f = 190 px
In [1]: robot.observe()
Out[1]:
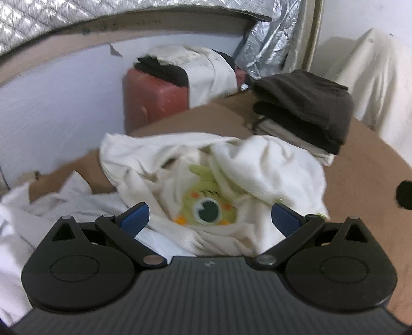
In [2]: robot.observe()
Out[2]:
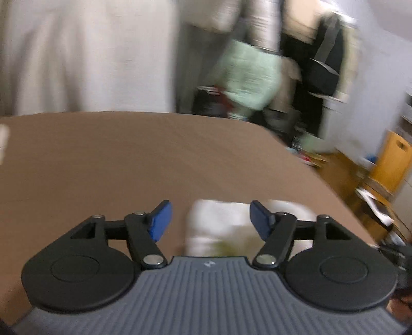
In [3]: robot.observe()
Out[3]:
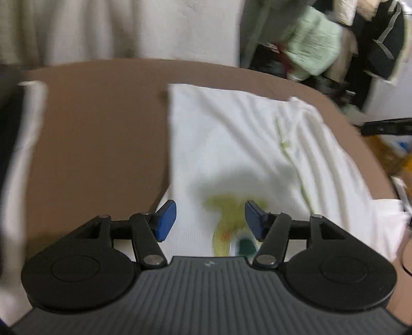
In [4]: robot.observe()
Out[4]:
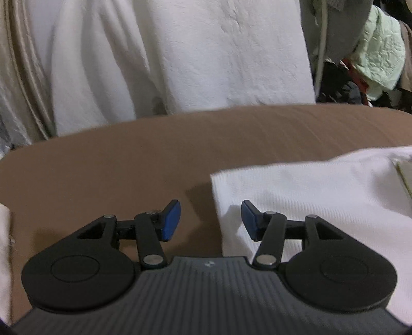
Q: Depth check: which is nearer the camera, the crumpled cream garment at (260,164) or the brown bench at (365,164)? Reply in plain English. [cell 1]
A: The crumpled cream garment is in front.
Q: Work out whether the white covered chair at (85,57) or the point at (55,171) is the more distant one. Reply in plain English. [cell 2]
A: My answer is the white covered chair at (85,57).
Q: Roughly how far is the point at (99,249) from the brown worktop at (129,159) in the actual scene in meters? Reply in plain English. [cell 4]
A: Roughly 0.225 meters in a straight line.
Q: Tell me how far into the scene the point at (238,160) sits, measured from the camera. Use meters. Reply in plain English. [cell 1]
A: Roughly 0.308 meters from the viewpoint.
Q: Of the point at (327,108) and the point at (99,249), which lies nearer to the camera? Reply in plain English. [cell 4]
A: It looks like the point at (99,249) is nearer.
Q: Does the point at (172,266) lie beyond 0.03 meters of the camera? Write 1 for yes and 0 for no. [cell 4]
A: 1
